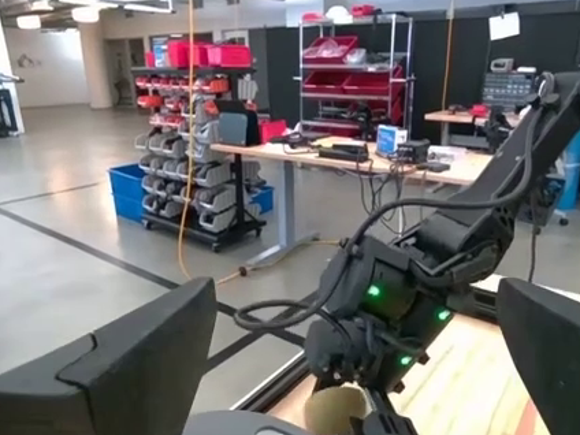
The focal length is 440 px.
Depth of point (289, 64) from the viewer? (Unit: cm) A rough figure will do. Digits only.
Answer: 564
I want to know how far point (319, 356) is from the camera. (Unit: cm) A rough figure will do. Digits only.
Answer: 41
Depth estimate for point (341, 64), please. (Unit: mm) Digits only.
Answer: 5173
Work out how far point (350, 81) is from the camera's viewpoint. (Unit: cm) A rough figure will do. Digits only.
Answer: 522
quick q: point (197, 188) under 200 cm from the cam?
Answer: No
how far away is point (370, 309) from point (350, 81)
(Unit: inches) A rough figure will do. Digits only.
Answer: 203
